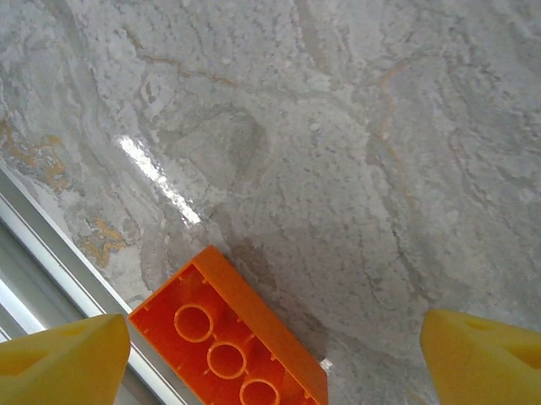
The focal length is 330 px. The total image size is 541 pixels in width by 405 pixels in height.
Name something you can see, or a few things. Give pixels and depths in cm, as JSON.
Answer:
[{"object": "loose orange lego", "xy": [229, 348], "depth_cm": 11.2}]

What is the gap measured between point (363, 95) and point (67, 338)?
10.9 cm

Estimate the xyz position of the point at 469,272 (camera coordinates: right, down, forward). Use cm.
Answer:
(6.8, 2.4, 11.3)

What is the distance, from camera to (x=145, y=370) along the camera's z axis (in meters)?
0.137

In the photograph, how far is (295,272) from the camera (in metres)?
0.121

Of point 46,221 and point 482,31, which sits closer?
point 482,31

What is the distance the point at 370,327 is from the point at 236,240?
0.059m

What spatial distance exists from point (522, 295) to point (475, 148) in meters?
0.053

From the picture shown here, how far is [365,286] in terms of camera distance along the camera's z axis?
11.8cm

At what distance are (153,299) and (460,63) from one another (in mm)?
125

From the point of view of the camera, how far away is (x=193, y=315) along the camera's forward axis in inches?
4.35

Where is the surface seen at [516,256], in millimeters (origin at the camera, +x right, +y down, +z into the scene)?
(82, 18, 110)

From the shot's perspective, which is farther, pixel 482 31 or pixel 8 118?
pixel 8 118

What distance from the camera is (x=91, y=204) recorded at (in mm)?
128

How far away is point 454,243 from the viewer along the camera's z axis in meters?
0.112

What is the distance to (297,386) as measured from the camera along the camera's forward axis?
0.111 metres

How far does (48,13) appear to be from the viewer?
12.1cm
